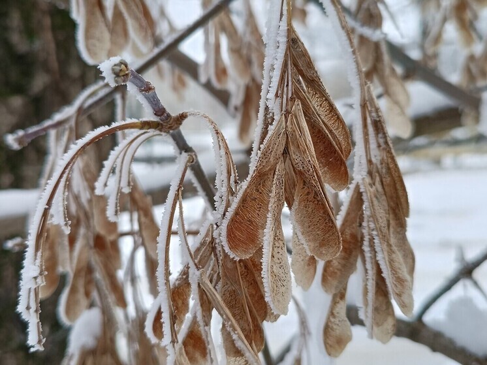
From the lens, the frozen twig near (x=158, y=111) is about 172 millimetres away.
